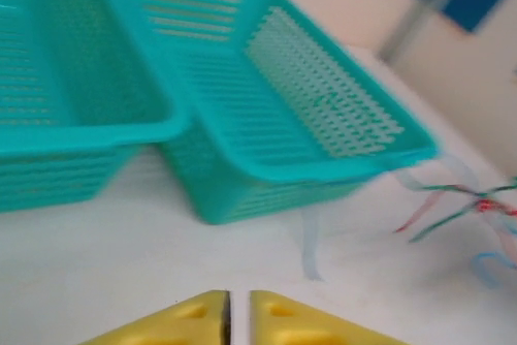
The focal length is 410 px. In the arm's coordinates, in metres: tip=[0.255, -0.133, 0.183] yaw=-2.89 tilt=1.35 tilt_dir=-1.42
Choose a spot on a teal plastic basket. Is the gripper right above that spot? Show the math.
Teal plastic basket: pixel (32, 92)
Where the gripper would land: below the picture
Gap right in the picture ≈ -0.131 m
Gap up in the picture ≈ 0.267 m
Picture right, in the arm's axes = (cos(yaw), sin(yaw)) = (cos(-2.89), sin(-2.89)) = (-0.969, -0.249)
Picture up, in the arm's axes = (-sin(yaw), cos(yaw)) = (0.249, -0.969)
Move = gap right · picture right + gap up · picture up = -0.131 · (-0.969, -0.249) + 0.267 · (0.249, -0.969) = (0.193, -0.226) m
New position = tip + move = (0.255, -0.133) + (0.193, -0.226) = (0.448, -0.359) m
Distance to move = √(0.193² + (-0.226)²) = 0.297 m
Lined up (within 0.02 m)? 0.297 ≥ 0.02, so no
